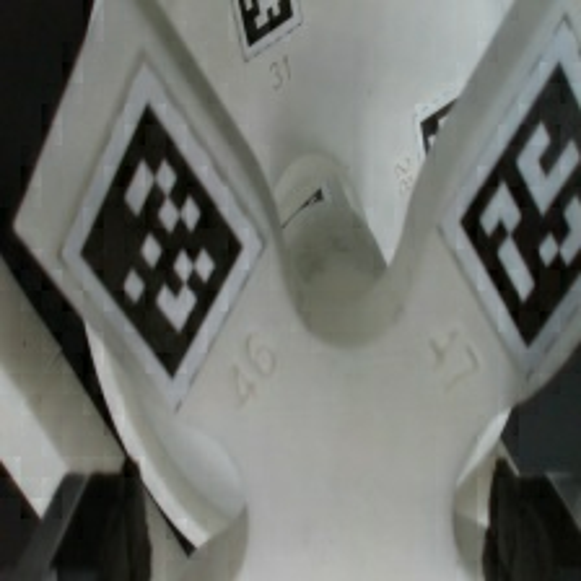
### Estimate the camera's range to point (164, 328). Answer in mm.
70 mm

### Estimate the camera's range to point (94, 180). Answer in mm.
65 mm

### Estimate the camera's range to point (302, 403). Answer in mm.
74 mm

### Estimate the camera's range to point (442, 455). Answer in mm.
75 mm

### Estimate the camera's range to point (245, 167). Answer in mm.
67 mm

